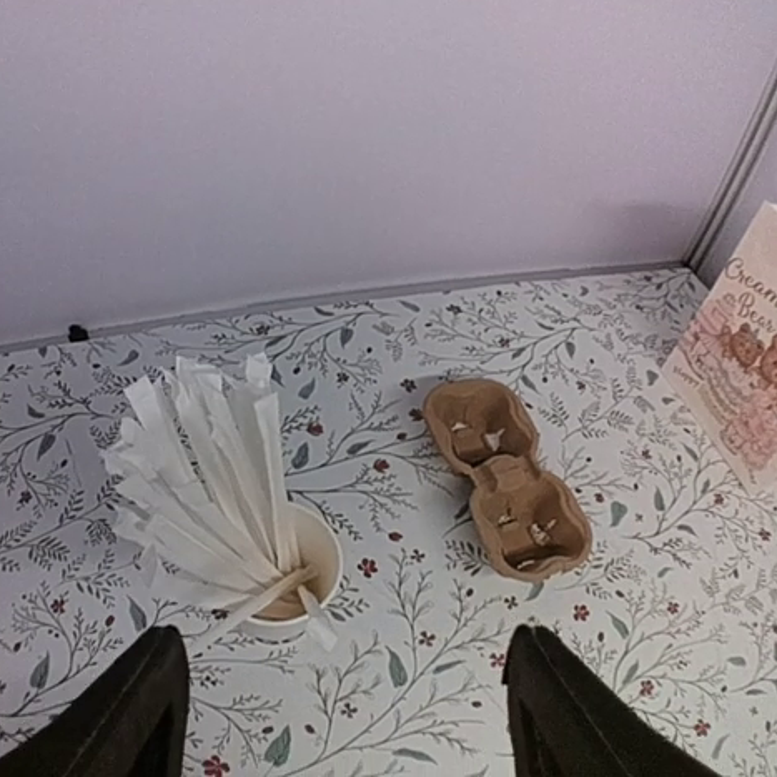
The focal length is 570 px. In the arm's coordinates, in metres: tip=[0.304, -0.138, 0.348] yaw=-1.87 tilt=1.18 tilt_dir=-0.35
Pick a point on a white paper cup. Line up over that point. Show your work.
White paper cup: at (320, 544)
Going straight down, the gripper lands at: (286, 752)
Gap right in the picture ≈ 0.013 m
Gap up in the picture ≈ 0.134 m
Picture right, in the arm's axes = (cos(yaw), sin(yaw)) = (cos(-1.87), sin(-1.87)) = (-0.295, -0.956)
Picture up, in the arm's axes = (-sin(yaw), cos(yaw)) = (0.956, -0.295)
Move = gap right × picture right + gap up × picture up = 0.013 × (-0.295, -0.956) + 0.134 × (0.956, -0.295) = (0.124, -0.052) m
New position = tip + move = (0.304, -0.138) + (0.124, -0.052) = (0.428, -0.190) m
Distance to move = √(0.124² + (-0.052)²) = 0.134 m
Lined up before the move (within 0.02 m)? 0.134 ≥ 0.02, so no
